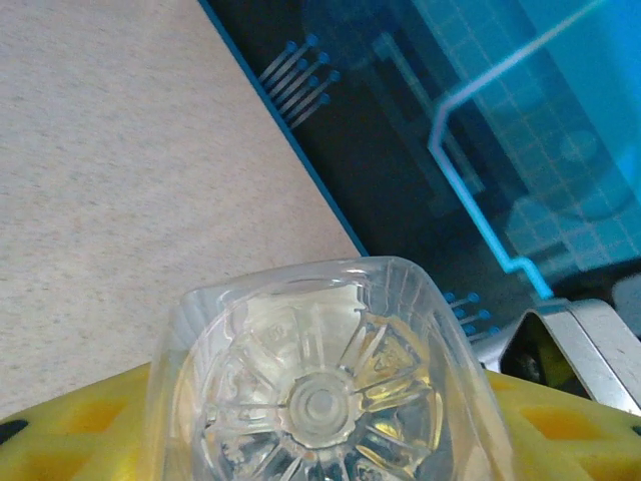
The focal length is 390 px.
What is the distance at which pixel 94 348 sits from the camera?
34.9 cm

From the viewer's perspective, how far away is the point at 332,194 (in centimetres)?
76.4

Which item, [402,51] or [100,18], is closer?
[100,18]

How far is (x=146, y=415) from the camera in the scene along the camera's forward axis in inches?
2.59

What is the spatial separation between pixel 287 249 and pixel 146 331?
251mm

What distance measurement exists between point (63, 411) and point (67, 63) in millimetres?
523

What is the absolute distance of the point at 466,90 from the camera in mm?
588

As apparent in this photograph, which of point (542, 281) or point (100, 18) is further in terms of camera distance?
point (542, 281)

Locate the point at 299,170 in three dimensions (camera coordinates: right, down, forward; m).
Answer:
(-0.037, -0.125, 0.707)

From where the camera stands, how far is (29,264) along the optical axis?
34.1cm

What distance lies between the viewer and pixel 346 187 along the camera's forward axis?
743mm

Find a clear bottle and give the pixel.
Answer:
(321, 400)

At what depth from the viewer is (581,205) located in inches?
22.45

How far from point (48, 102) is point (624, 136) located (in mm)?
711

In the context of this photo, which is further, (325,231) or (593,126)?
(325,231)

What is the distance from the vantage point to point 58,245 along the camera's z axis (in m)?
0.365

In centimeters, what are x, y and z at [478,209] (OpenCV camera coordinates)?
(26.0, -4.9, 64.1)

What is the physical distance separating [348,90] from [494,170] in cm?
27.9
